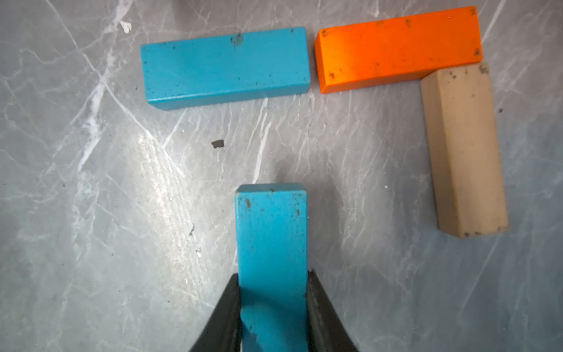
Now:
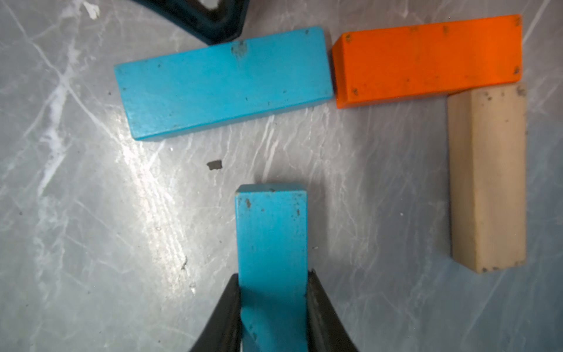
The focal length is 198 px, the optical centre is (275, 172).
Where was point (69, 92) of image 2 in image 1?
[106, 88]
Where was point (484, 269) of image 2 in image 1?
[466, 234]
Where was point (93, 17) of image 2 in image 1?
[127, 31]
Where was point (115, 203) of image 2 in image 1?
[137, 176]
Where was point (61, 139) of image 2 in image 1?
[98, 125]
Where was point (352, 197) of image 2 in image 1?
[338, 171]
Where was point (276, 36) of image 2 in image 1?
[265, 35]
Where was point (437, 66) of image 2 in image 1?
[403, 52]
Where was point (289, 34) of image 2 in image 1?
[275, 33]
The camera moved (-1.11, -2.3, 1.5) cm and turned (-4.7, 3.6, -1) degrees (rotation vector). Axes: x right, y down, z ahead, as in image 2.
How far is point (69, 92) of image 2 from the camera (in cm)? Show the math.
Same point in image 1: (106, 88)
Lens distortion: small, but non-square pixels can throw off triangulation
Depth ≈ 9.3 cm
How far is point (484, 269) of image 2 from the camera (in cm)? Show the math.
Same point in image 1: (466, 234)
Lens distortion: small, but non-square pixels can throw off triangulation
Depth ≈ 10.3 cm
